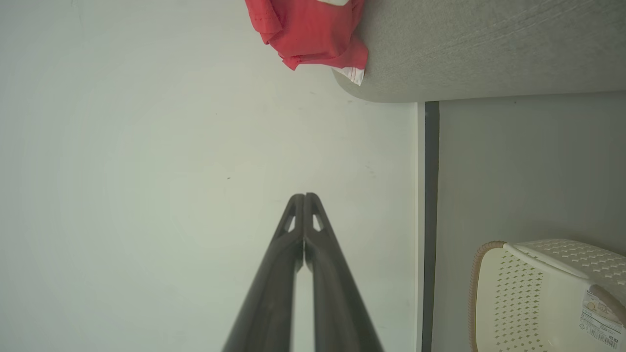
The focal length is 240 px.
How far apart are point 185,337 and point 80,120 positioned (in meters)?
0.652

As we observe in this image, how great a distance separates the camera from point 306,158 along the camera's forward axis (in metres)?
0.644

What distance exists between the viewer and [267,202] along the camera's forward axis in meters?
0.658

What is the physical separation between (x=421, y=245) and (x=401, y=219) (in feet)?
0.383

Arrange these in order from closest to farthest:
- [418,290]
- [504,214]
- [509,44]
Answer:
[509,44]
[504,214]
[418,290]

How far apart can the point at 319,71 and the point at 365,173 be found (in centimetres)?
28.9

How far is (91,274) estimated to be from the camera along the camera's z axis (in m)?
0.619

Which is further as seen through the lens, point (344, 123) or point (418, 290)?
point (418, 290)

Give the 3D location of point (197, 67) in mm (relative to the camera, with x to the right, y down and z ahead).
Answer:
(-270, -293, 551)

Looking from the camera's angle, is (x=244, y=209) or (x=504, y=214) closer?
(x=504, y=214)

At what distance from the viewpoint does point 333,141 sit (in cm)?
64.4

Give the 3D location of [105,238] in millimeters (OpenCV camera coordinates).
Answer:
(-547, 115, 614)

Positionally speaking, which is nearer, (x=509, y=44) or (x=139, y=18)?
(x=509, y=44)

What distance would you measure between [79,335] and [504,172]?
1.158m

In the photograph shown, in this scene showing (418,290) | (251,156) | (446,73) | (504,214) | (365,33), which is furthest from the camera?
(418,290)

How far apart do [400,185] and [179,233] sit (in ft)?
2.069

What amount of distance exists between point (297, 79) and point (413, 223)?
528mm

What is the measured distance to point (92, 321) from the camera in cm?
64.8

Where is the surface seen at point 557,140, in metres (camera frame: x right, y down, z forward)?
(0.401, -0.090, 0.385)

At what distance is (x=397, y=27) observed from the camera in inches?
8.47

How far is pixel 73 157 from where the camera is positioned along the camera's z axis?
547 millimetres

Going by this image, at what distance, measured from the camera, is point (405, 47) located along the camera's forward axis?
223 mm

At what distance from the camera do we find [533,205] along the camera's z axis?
0.436 m
